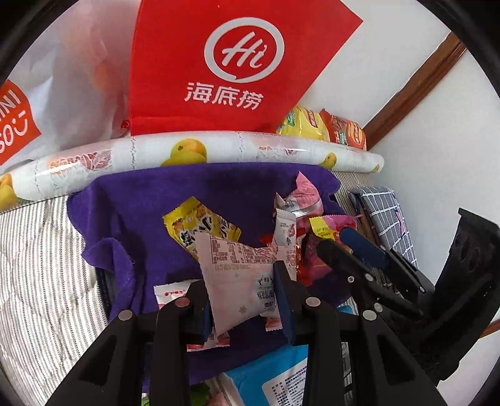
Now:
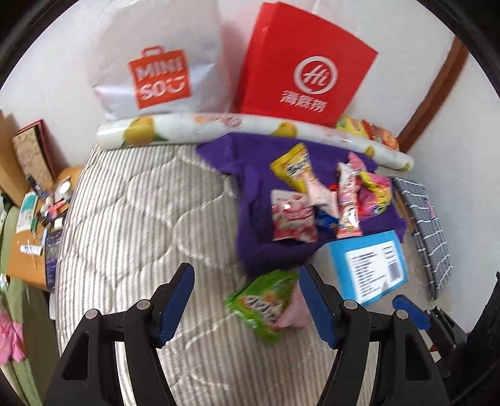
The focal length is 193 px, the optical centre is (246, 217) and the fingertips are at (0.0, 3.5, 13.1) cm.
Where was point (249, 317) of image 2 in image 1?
out of view
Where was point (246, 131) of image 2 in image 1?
[122, 170]
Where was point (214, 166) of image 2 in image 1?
[83, 237]
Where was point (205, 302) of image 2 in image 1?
out of view
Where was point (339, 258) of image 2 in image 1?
[252, 396]
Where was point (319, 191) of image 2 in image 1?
[231, 273]
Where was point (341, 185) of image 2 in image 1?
[275, 244]
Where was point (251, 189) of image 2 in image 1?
[123, 286]
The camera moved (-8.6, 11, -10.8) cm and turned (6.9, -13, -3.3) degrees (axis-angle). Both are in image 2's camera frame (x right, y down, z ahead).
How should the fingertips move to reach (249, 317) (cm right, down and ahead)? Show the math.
Match in image 1: out of view, so can't triangulate
Depth by eye ≈ 17.9 cm
Right of the camera ≈ 0.3 cm
Down from the camera ≈ 10.3 cm
From the fingertips = (right, down, depth) − fingertips = (0.3, 10.3, 17.9) − (0.0, 3.5, 13.1) = (0.3, 6.8, 4.8) cm
Would the fingertips close on that exact spot? no
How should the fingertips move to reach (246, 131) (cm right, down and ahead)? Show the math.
Match in image 1: (122, 170)
Lens distortion: too large to triangulate
Depth by eye ≈ 29.8 cm
Right of the camera ≈ 0.0 cm
Down from the camera ≈ -14.2 cm
From the fingertips = (right, down, depth) − fingertips = (0.0, -14.2, 29.8) − (0.0, 3.5, 13.1) = (0.0, -17.7, 16.7) cm
Would the fingertips close on that exact spot? no
